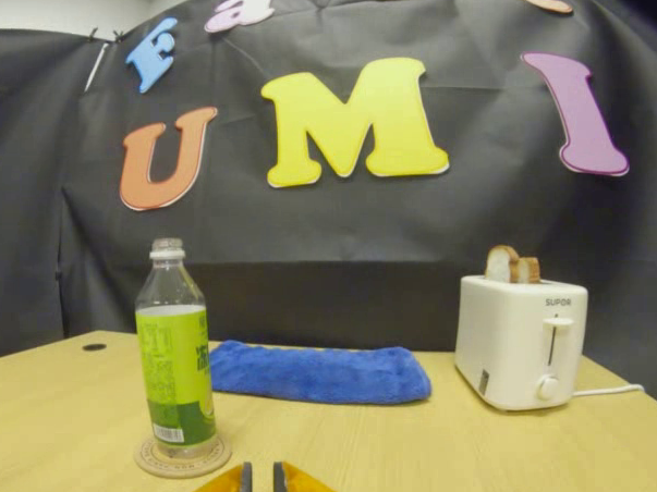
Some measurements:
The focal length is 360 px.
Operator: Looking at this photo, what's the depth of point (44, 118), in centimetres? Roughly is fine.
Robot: approximately 83cm
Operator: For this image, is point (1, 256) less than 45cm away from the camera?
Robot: no
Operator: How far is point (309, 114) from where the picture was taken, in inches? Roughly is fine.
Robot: approximately 27in
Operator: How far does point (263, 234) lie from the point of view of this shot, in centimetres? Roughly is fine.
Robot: approximately 69cm
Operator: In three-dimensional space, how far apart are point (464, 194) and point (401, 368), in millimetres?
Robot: approximately 349mm
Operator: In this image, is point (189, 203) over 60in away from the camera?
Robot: no
